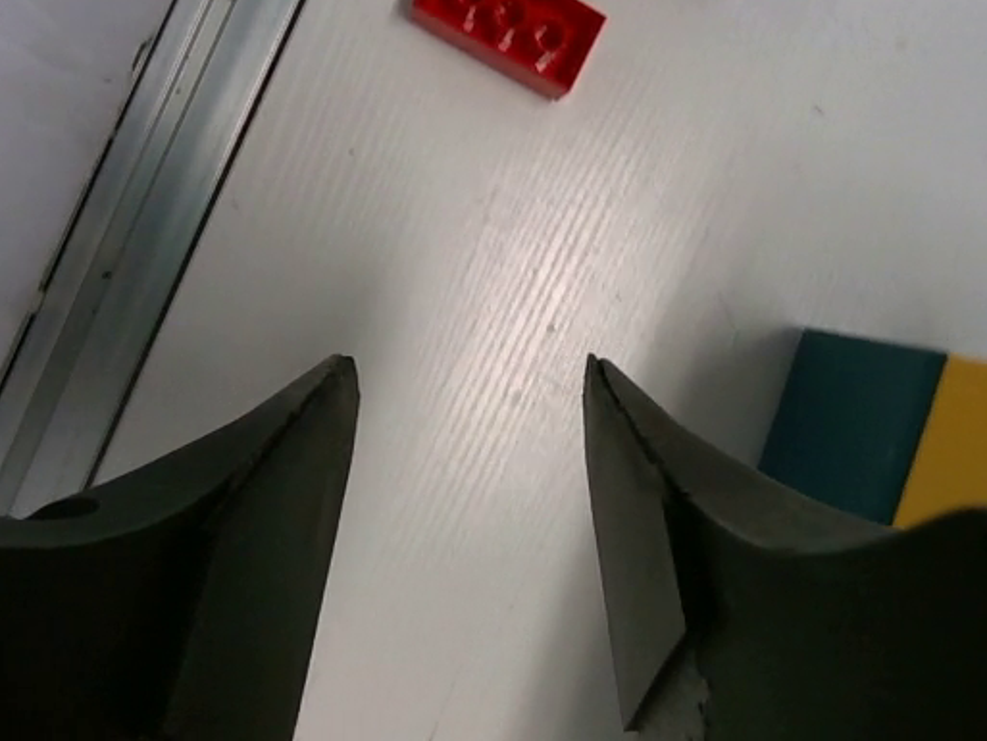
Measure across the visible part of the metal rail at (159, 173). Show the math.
Actual size ≈ 4.0 cm
Endpoints: (107, 149), (213, 199)
Apparent size = √((213 − 107)² + (199 − 149)²) = 117 px
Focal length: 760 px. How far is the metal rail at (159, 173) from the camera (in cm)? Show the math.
Distance = focal length × actual size / apparent size = 760 × 4.0 / 117 = 26.0 cm
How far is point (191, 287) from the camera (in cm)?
27.4
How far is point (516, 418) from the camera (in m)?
0.298
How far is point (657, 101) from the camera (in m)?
0.301
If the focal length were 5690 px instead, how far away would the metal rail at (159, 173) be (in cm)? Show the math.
Distance = focal length × actual size / apparent size = 5690 × 4.0 / 117 = 194.5 cm
